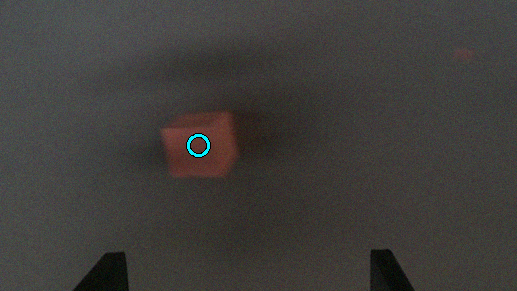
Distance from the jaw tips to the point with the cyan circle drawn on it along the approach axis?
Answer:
0.26 m
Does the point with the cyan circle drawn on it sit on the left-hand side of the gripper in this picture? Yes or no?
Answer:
yes
